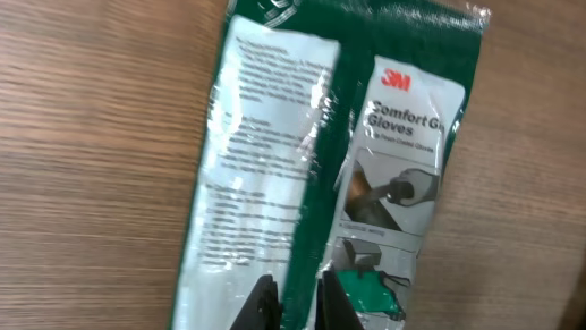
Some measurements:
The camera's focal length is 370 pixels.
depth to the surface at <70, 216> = 0.164 m
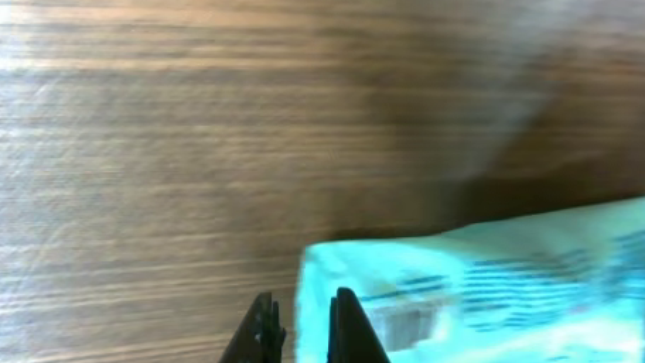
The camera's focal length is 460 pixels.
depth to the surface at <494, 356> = 0.138 m
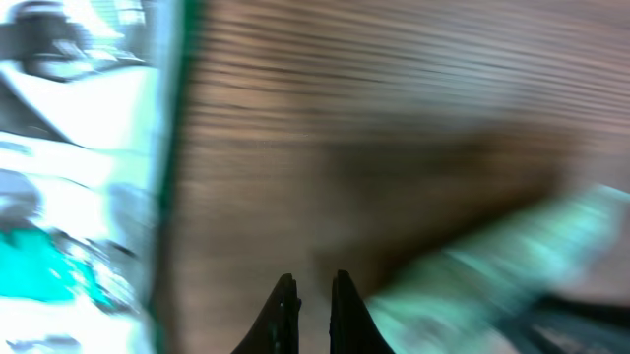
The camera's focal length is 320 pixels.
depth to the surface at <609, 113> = 0.155 m
